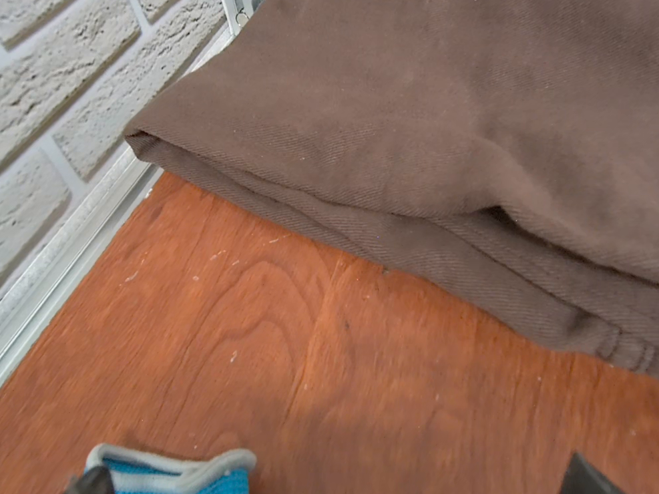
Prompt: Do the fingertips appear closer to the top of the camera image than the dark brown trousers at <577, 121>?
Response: no

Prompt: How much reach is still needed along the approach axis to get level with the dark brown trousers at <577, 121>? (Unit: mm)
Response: around 132 mm

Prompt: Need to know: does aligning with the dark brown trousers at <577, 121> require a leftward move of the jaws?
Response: no

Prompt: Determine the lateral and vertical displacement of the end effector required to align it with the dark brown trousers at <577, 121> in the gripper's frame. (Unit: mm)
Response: right 104 mm and up 35 mm

